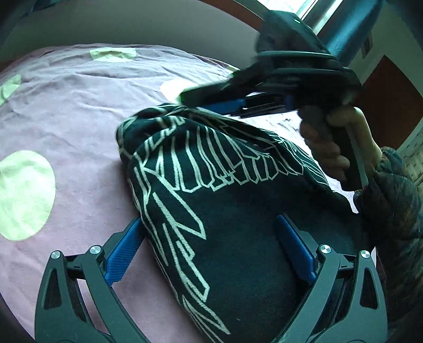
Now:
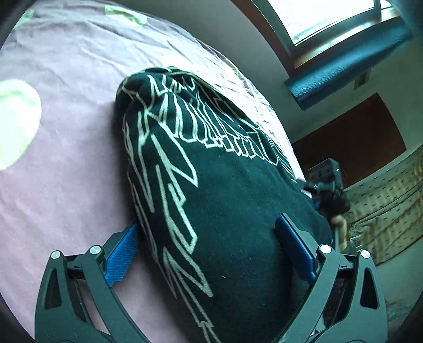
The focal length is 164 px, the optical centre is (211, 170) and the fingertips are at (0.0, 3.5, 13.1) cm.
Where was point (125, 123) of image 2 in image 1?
[129, 180]
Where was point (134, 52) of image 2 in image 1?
[130, 90]
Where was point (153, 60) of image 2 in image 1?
[152, 93]
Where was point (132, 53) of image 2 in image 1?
[128, 92]
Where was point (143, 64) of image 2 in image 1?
[142, 101]
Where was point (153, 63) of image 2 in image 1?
[153, 96]
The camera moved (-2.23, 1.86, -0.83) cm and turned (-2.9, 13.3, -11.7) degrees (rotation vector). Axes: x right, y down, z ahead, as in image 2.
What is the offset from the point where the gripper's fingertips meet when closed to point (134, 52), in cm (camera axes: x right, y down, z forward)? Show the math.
Same point in image 1: (130, 90)
Lens distortion: too large to triangulate
Depth ≈ 17.1 cm
Right of the camera ≈ -11.0 cm
Down from the camera ≈ -17.0 cm
Offset = (right, down, depth) - fingertips = (-11.0, -17.0, 17.1) - (0.0, 3.5, 13.1) = (-11.0, -20.5, 4.0) cm
Between the fingers? no
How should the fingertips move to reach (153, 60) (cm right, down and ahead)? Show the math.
Same point in image 1: (152, 93)
Lens distortion: too large to triangulate
Depth ≈ 19.5 cm
Right of the camera ≈ -8.6 cm
Down from the camera ≈ -16.5 cm
Offset = (right, down, depth) - fingertips = (-8.6, -16.5, 19.5) - (0.0, 3.5, 13.1) = (-8.6, -20.0, 6.4) cm
Between the fingers? no
